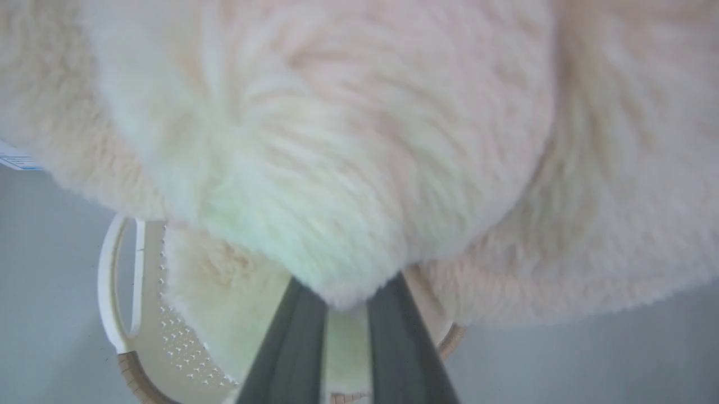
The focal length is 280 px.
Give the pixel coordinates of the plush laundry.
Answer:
(348,168)

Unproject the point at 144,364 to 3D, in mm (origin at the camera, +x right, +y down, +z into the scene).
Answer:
(-152, 123, 191)

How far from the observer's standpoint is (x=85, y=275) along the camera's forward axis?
1.053ft

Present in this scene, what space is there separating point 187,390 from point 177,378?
0.013m

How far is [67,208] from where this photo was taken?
33.4 centimetres

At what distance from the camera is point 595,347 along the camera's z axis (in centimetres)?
42.9

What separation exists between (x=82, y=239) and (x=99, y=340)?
0.125m

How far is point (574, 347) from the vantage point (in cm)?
42.3

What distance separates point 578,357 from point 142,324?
1.923ft

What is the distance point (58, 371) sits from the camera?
0.286m

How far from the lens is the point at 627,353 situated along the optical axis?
42.6 centimetres

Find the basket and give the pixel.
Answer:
(137,313)

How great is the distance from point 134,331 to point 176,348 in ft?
0.119

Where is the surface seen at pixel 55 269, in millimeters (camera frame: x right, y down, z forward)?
(-364, 92, 315)

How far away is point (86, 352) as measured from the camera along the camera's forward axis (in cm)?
29.8

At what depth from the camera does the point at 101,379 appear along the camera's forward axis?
0.295 m
